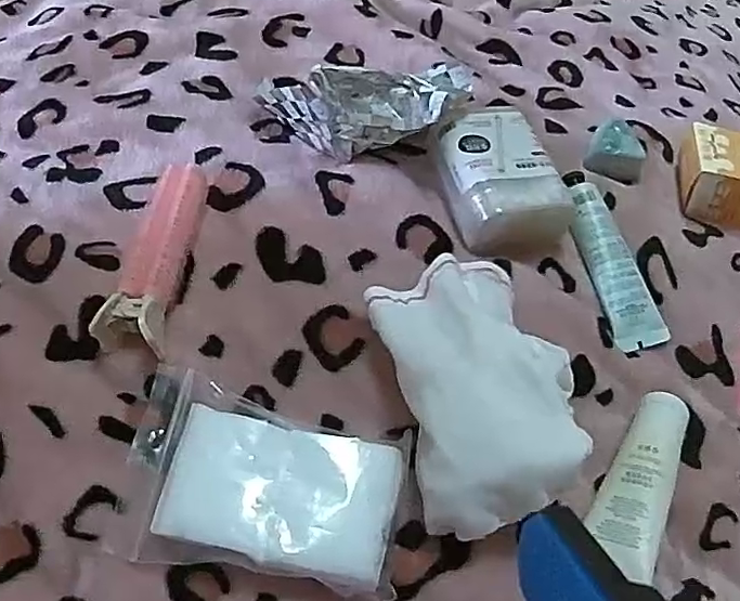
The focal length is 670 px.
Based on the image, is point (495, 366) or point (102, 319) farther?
point (102, 319)

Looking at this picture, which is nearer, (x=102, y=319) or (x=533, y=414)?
(x=533, y=414)

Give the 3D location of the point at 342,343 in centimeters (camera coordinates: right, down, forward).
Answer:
(-1.3, 2.0, 31.3)

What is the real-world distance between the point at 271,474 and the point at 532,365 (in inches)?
4.42

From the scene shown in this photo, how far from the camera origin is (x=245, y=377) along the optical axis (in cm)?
30.2

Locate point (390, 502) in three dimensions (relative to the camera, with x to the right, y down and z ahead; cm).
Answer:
(1.0, 8.0, 25.7)

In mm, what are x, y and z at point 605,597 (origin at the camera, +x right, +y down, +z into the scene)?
(36, 42, 87)

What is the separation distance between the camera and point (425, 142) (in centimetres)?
40.6

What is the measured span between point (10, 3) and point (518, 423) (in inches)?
20.37

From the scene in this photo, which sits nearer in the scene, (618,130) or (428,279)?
(428,279)

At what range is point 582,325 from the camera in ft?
1.12

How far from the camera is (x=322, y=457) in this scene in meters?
0.26

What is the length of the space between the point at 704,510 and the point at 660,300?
0.12 meters

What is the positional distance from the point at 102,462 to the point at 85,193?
160 mm

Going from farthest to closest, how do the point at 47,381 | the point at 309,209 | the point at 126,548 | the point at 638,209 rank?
the point at 638,209
the point at 309,209
the point at 47,381
the point at 126,548

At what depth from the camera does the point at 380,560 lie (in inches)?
9.65

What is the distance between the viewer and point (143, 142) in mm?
371

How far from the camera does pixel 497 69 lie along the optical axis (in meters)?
0.47

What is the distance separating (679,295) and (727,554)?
5.90 inches

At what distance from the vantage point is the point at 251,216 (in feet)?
1.13

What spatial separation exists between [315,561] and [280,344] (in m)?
0.11

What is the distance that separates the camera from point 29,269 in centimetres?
31.4

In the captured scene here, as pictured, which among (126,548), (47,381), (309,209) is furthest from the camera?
(309,209)
